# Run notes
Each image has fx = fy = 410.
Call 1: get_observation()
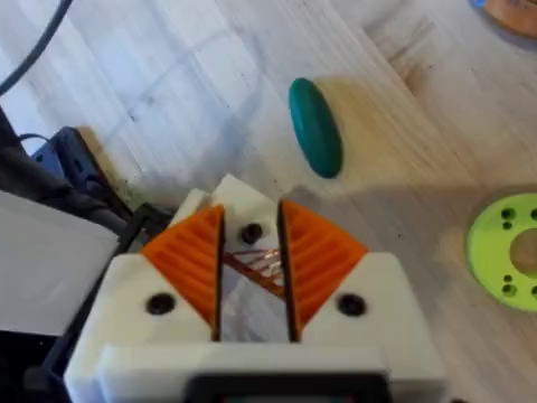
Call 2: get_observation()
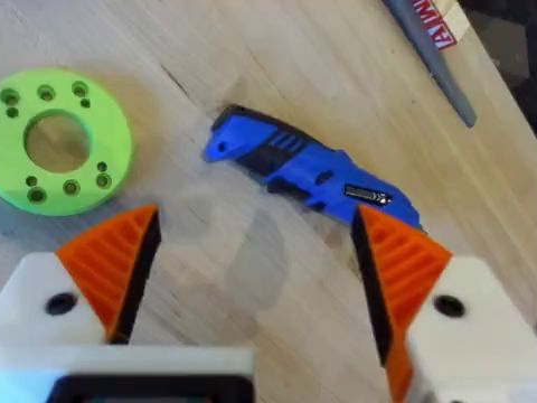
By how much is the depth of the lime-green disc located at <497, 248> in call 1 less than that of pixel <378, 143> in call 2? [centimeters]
7.9 cm.
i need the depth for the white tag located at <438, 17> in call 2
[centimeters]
40.9 cm.
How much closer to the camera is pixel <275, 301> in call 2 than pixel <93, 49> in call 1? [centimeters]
8.4 cm.
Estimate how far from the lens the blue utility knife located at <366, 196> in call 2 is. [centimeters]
30.7 cm.
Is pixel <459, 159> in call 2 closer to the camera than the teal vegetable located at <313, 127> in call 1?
No.
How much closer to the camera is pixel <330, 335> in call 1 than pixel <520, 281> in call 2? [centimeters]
38.9 cm.
